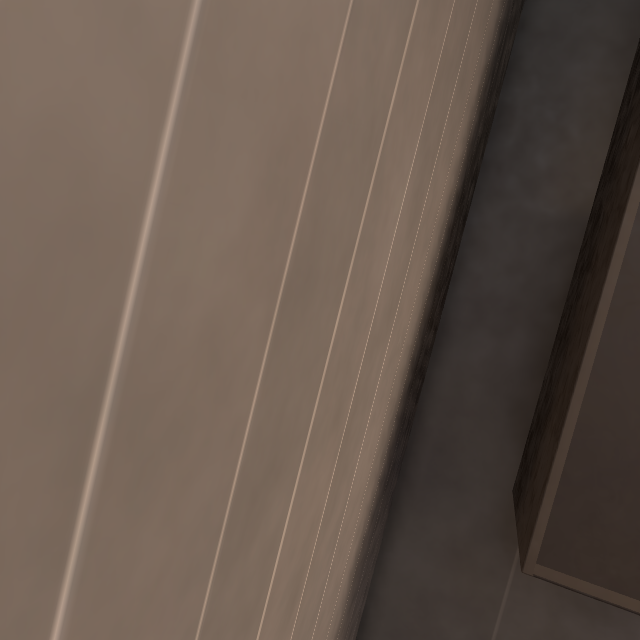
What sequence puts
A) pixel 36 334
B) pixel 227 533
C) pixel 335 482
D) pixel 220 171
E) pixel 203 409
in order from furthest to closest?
pixel 335 482 > pixel 227 533 > pixel 203 409 > pixel 220 171 > pixel 36 334

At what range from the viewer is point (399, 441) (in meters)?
1.103

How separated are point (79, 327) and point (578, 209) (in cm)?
120.1

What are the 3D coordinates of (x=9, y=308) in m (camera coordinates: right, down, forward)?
(-0.075, -0.003, 0.138)

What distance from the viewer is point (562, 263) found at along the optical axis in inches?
46.78

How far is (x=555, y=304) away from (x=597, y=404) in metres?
0.472

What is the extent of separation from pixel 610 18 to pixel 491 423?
33.92 inches

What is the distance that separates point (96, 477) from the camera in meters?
0.190

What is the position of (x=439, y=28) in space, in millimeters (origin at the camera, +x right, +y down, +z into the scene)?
(105, -256, 505)

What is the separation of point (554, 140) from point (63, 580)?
48.91 inches

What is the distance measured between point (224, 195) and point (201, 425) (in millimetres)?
102

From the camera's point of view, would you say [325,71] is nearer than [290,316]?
Yes

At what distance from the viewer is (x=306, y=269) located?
1.100 ft

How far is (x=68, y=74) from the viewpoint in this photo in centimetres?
13.7

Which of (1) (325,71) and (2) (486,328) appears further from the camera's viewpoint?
(2) (486,328)

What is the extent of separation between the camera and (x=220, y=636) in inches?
14.18

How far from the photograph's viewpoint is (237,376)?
28.0 cm

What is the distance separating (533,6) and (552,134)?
0.274 meters

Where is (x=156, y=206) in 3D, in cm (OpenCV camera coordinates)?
(-5.2, -3.6, 18.3)

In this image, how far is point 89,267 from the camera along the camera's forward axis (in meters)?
0.161

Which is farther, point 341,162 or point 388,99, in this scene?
point 388,99

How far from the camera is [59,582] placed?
0.186 meters

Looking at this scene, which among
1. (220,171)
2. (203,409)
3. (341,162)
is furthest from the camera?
(341,162)
